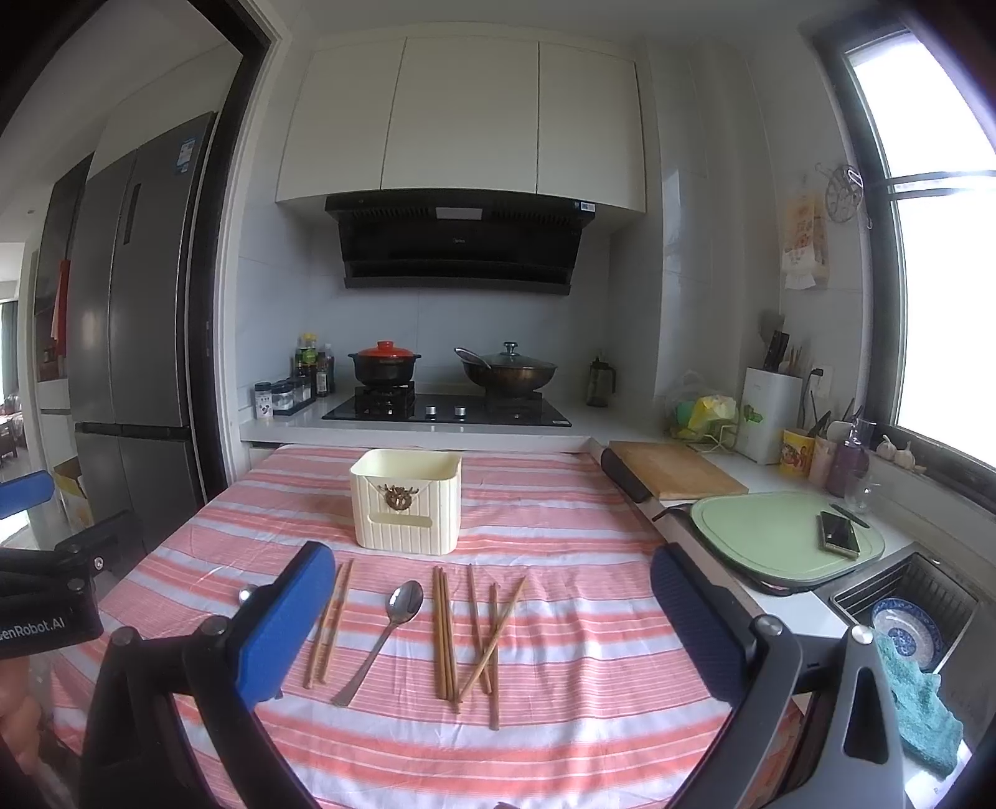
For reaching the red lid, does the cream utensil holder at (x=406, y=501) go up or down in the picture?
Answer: up
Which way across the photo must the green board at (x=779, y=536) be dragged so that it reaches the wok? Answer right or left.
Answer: left
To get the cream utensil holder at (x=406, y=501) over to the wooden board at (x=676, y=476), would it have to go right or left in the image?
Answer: right
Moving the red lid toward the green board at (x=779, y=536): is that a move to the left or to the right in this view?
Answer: right
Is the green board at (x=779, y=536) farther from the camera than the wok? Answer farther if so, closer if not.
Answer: closer
